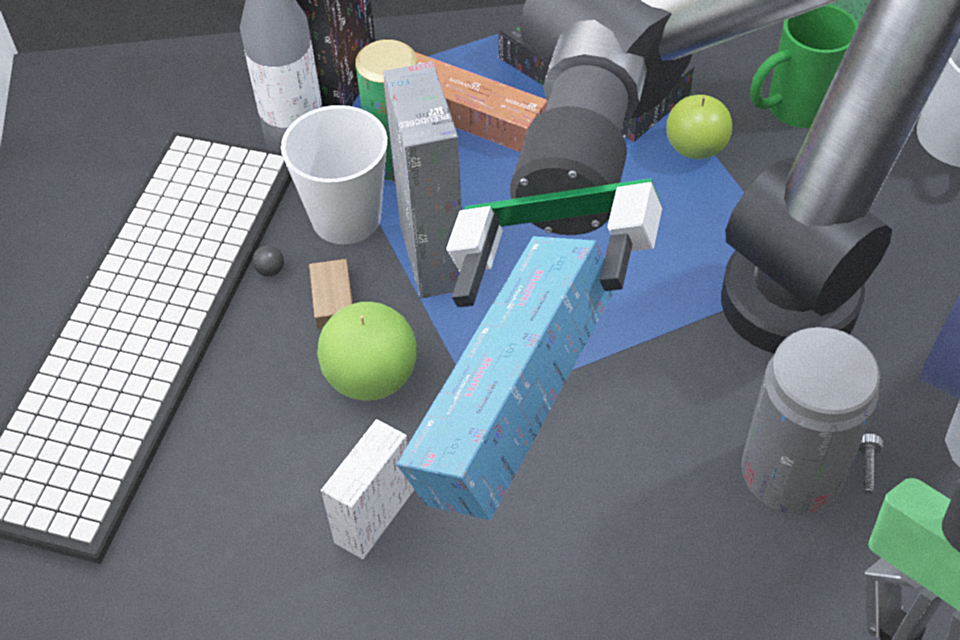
Q: distance between the keyboard @ <133, 344> and the surface at <453, 484>? (Unit: centimetres) A rough figure will do. Format: JSON -> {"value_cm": 49}
From the camera's viewpoint, is the surface at <453, 484> closer in than the box @ <424, 173>? Format: JSON -> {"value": true}
Who is nearer to the camera, the surface at <467, 156> or the surface at <200, 419>? Format: JSON -> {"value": "surface at <200, 419>"}
Out of the surface at <482, 212> and the ball @ <268, 261>, which one is the farther away? Format: JSON -> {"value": "ball @ <268, 261>"}
How much distance separates the camera from the surface at <508, 125>? (Unit: centimetres) A rough figure will do. Format: JSON -> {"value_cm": 121}
